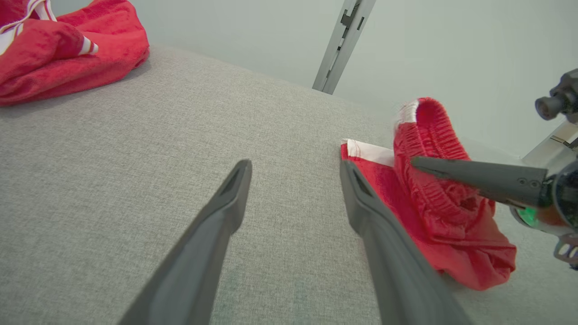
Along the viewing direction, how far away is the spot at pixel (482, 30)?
Around 620 millimeters.
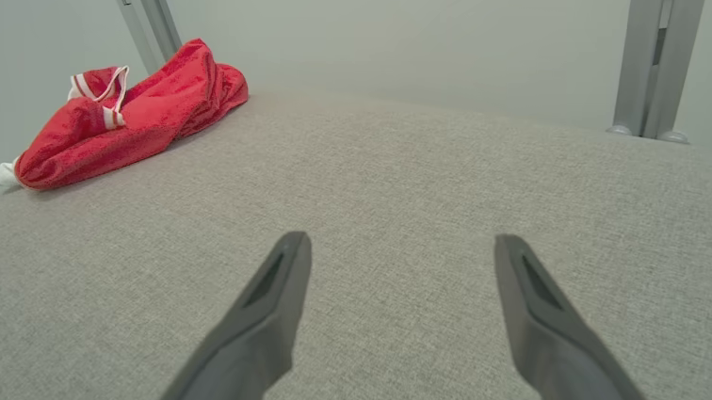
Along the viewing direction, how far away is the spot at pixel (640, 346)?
Around 193 millimeters.
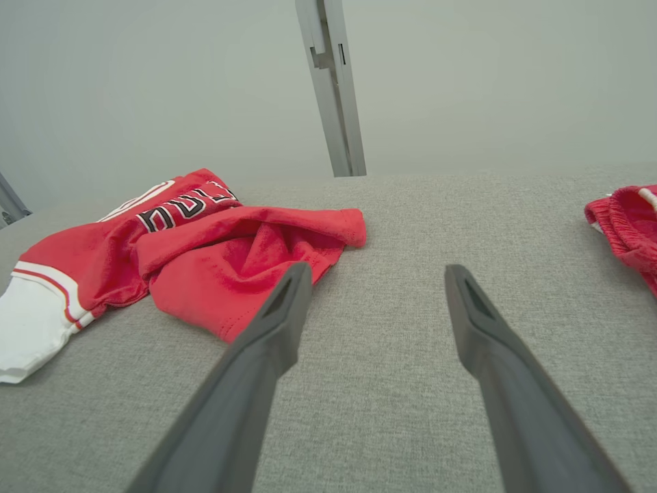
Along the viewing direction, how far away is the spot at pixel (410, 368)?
Around 192 millimeters.
